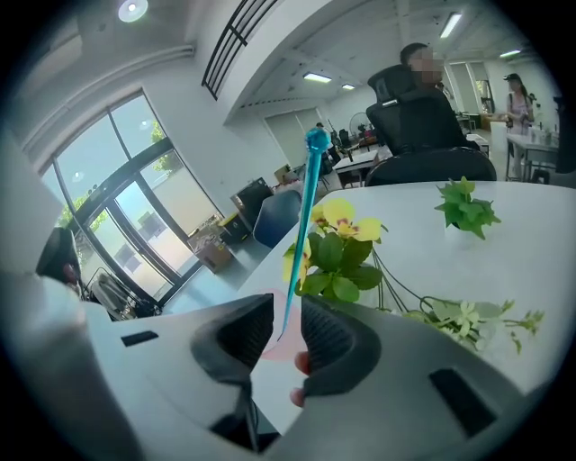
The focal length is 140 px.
Farther one, pixel 211,124 or pixel 269,213? pixel 211,124
Which sits further from the lens, pixel 178,212 or pixel 379,215? pixel 178,212
Depth reading at pixel 333,176? Round it. 3.7m
